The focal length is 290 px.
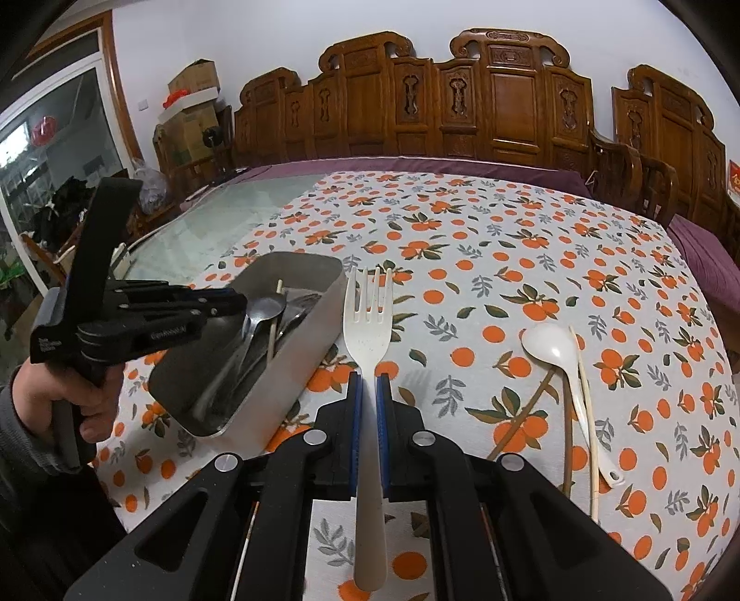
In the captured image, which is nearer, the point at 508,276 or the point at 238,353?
the point at 238,353

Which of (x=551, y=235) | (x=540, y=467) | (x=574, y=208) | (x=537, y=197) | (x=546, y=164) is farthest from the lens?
(x=546, y=164)

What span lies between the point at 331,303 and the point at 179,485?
0.223 metres

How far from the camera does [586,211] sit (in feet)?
1.313

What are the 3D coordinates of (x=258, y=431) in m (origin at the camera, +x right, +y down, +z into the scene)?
(-0.082, 0.090, 0.190)

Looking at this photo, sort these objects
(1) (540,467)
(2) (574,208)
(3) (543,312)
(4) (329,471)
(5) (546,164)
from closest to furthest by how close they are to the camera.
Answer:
(4) (329,471)
(1) (540,467)
(3) (543,312)
(2) (574,208)
(5) (546,164)

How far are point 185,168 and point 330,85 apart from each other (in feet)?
3.475

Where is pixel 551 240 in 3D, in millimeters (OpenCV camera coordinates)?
(268, -105, 345)

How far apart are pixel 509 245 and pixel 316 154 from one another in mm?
1392

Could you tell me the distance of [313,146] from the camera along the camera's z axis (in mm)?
1380

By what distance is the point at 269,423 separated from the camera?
0.656 feet

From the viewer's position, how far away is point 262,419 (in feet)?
0.629

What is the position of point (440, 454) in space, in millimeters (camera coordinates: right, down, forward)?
(21, 40, 72)

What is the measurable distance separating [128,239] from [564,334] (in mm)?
1780

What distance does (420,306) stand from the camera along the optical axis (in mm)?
290

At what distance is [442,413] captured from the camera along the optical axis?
20.3 centimetres

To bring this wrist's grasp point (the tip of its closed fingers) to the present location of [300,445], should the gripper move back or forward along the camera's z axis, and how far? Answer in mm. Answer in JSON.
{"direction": "back", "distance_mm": 54}

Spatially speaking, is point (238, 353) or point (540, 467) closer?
point (540, 467)

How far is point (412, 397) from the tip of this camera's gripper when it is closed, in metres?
0.100

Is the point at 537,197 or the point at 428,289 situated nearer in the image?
the point at 428,289

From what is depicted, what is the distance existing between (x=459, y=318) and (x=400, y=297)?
0.068 metres

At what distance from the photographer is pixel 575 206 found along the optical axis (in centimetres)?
41.7

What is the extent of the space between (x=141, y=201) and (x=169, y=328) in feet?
6.463

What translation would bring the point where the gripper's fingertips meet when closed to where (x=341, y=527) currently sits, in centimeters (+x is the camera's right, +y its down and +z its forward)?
(-1.9, 10.8, 2.1)

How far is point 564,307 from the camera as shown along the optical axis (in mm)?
254

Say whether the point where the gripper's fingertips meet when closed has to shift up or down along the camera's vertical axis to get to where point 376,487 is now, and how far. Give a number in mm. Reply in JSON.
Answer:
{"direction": "down", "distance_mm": 26}

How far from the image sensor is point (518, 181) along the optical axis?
0.802m
